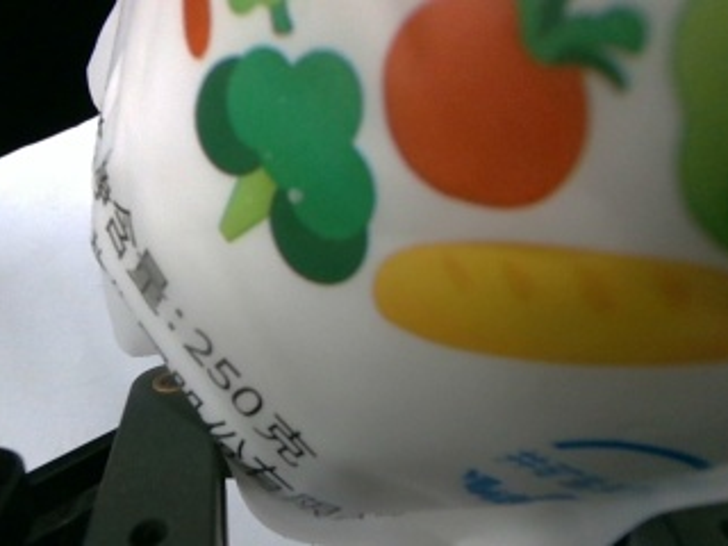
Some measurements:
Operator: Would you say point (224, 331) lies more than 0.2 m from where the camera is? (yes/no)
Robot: no
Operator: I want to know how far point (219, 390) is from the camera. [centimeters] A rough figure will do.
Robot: roughly 7 cm
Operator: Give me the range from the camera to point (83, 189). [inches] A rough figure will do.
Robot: roughly 11 in
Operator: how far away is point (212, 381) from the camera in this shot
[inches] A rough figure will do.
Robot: roughly 3 in
